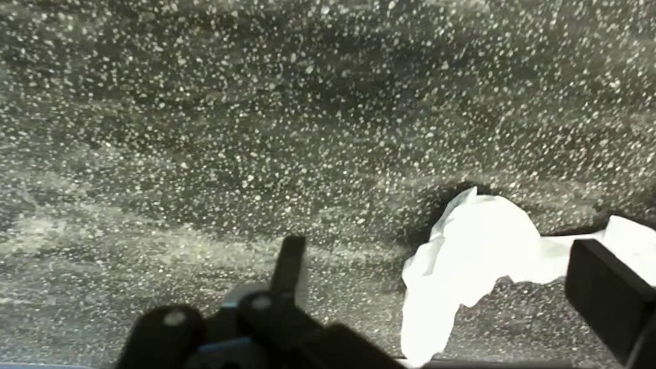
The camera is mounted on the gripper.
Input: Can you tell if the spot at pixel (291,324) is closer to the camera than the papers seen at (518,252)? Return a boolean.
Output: true
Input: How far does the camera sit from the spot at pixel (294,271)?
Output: 0.131 m
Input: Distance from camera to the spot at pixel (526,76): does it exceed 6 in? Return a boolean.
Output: true
